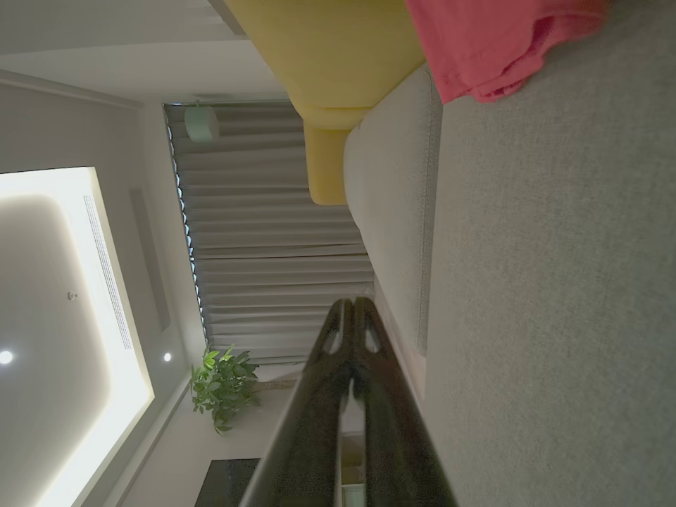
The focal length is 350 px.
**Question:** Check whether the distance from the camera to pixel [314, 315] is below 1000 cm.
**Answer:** Yes.

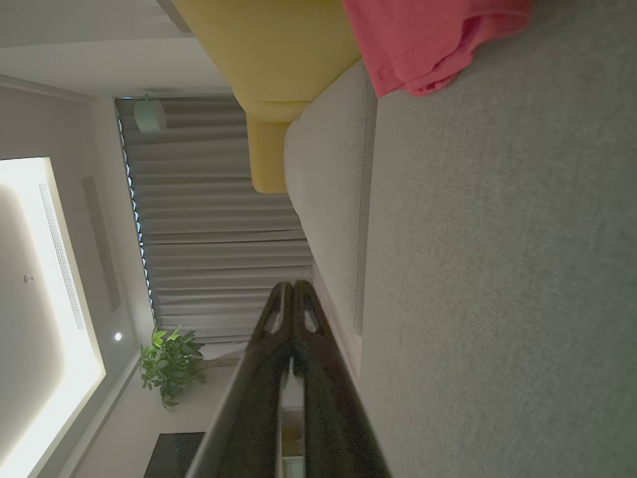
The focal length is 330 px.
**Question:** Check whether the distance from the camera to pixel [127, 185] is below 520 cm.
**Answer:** Yes.

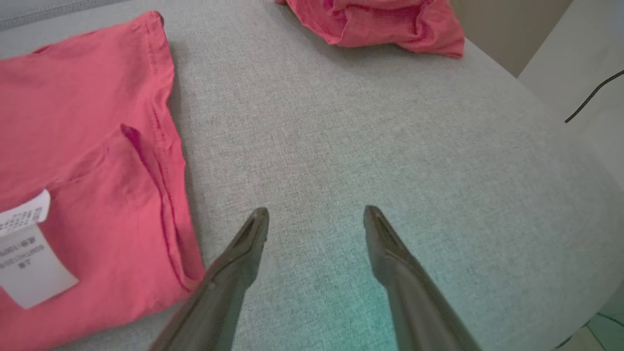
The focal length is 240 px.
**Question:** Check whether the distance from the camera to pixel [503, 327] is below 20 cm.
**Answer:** Yes.

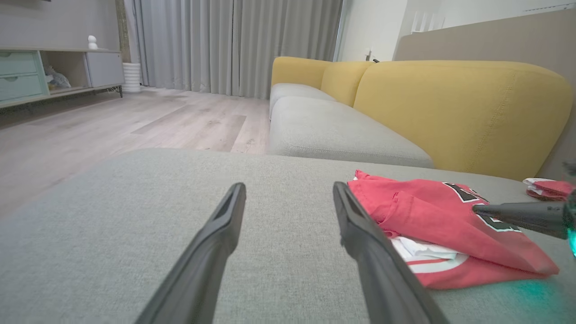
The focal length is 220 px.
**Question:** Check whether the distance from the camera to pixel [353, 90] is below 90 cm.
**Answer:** No.

